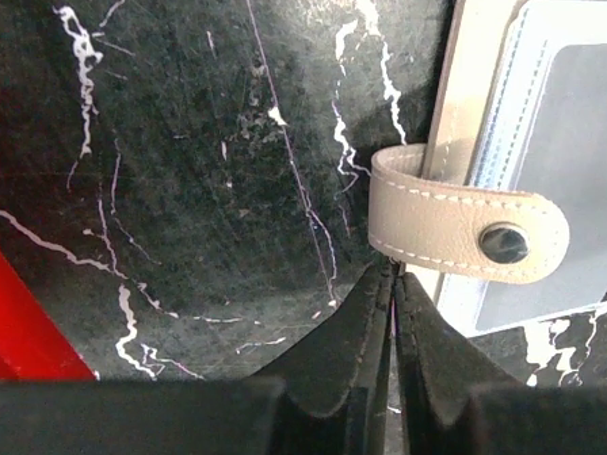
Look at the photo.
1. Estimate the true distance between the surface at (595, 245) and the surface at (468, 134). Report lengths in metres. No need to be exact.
About 0.06 m.
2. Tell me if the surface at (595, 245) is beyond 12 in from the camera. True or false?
false
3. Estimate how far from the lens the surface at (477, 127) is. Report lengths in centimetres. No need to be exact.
I'd say 12 cm.
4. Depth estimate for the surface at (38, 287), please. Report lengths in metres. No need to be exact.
About 0.13 m from the camera.
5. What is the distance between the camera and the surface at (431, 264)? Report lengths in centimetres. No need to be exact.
I'd estimate 12 cm.
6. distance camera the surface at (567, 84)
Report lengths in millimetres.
It's roughly 115 mm from the lens.
